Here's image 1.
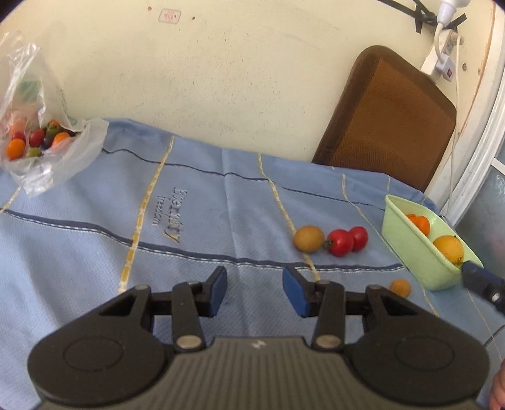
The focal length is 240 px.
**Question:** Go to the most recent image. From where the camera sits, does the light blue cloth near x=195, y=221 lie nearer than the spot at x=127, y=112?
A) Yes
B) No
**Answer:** A

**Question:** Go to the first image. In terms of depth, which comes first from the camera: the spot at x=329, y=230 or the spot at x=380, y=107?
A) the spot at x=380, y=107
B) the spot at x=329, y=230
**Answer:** B

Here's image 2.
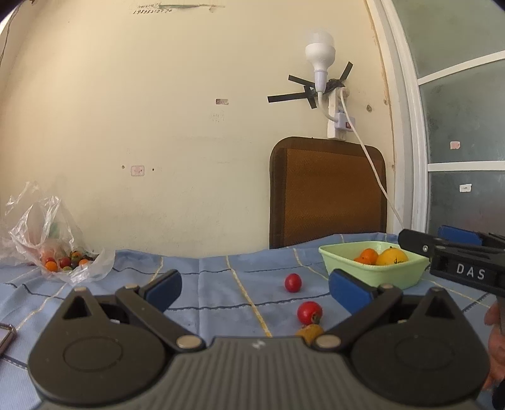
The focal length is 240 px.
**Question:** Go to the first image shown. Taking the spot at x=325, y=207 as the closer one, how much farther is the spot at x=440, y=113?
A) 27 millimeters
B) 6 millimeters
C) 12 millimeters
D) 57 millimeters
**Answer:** D

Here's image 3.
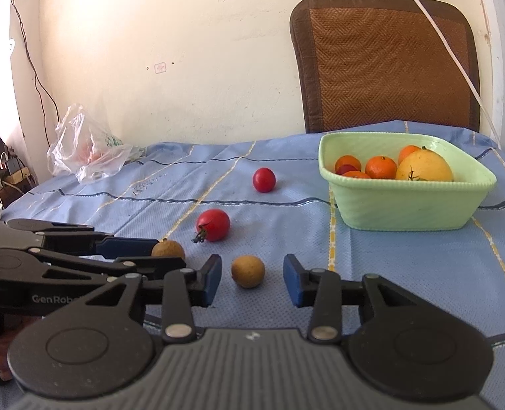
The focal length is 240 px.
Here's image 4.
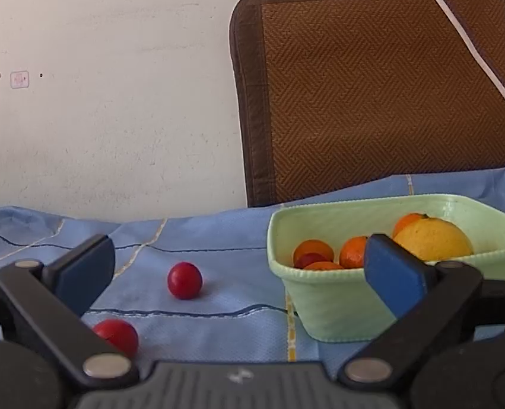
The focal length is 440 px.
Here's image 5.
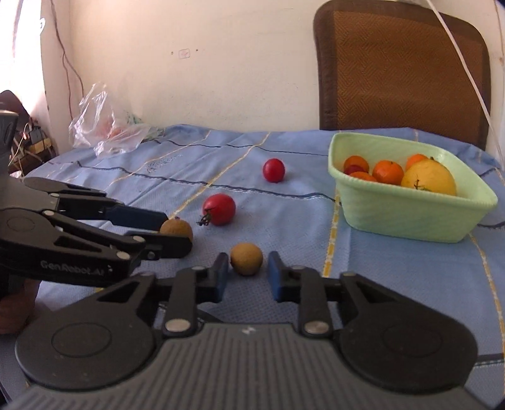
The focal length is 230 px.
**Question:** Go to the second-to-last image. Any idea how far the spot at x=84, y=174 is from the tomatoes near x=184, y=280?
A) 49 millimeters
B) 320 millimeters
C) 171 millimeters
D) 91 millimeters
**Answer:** B

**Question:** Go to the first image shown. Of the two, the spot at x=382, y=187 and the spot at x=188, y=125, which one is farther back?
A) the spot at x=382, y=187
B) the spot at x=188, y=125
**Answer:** A

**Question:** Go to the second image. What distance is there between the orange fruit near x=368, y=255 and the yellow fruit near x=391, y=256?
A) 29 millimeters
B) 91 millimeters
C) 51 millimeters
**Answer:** B

